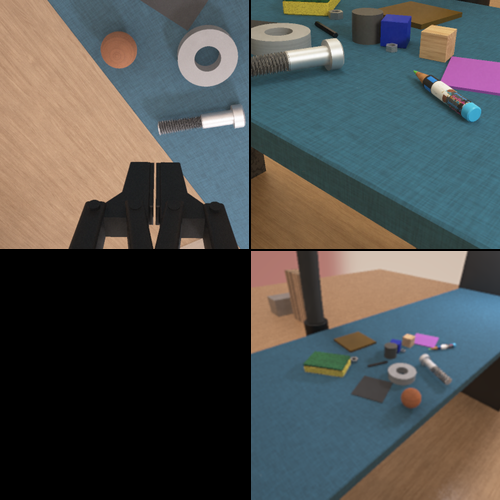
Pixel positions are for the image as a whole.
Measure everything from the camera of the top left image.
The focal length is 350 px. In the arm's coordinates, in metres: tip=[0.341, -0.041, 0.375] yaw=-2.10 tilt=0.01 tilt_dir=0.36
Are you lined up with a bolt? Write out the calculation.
Bolt: at (206, 121)
Going straight down, the gripper lands at: (159, 13)
Gap right in the picture: about 0.063 m
Gap up in the picture: about -0.131 m
Picture right, in the arm's axes = (cos(yaw), sin(yaw)) = (cos(-2.10), sin(-2.10)) = (-0.505, -0.863)
Picture up, in the arm's axes = (-sin(yaw), cos(yaw)) = (0.863, -0.505)
Move = gap right * picture right + gap up * picture up = 0.063 * (-0.505, -0.863) + (-0.131) * (0.863, -0.505) = (-0.145, 0.012) m
Goal = tip + move = (0.341, -0.041) + (-0.145, 0.012) = (0.196, -0.029) m
Distance to move = sqrt((-0.145)^2 + 0.012^2) = 0.145 m
Lined up (within 0.02 m)? 0.145 >= 0.02, so no
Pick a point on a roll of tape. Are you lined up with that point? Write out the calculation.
Roll of tape: at (201, 41)
Going straight down, the gripper lands at: (159, 13)
Gap right in the picture: about 0.049 m
Gap up in the picture: about -0.027 m
Picture right, in the arm's axes = (cos(yaw), sin(yaw)) = (cos(-2.10), sin(-2.10)) = (-0.505, -0.863)
Picture up, in the arm's axes = (-sin(yaw), cos(yaw)) = (0.863, -0.505)
Move = gap right * picture right + gap up * picture up = 0.049 * (-0.505, -0.863) + (-0.027) * (0.863, -0.505) = (-0.048, -0.029) m
Goal = tip + move = (0.341, -0.041) + (-0.048, -0.029) = (0.293, -0.070) m
Distance to move = sqrt((-0.048)^2 + (-0.029)^2) = 0.056 m
Lined up (within 0.02 m)? 0.056 >= 0.02, so no
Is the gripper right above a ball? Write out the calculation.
Ball: at (119, 50)
Going straight down, the gripper lands at: (159, 13)
Gap right in the picture: about -0.045 m
Gap up in the picture: about -0.031 m
Picture right, in the arm's axes = (cos(yaw), sin(yaw)) = (cos(-2.10), sin(-2.10)) = (-0.505, -0.863)
Picture up, in the arm's axes = (-sin(yaw), cos(yaw)) = (0.863, -0.505)
Move = gap right * picture right + gap up * picture up = -0.045 * (-0.505, -0.863) + (-0.031) * (0.863, -0.505) = (-0.004, 0.054) m
Goal = tip + move = (0.341, -0.041) + (-0.004, 0.054) = (0.337, 0.013) m
Distance to move = sqrt((-0.004)^2 + 0.054^2) = 0.054 m
Lined up (within 0.02 m)? 0.054 >= 0.02, so no
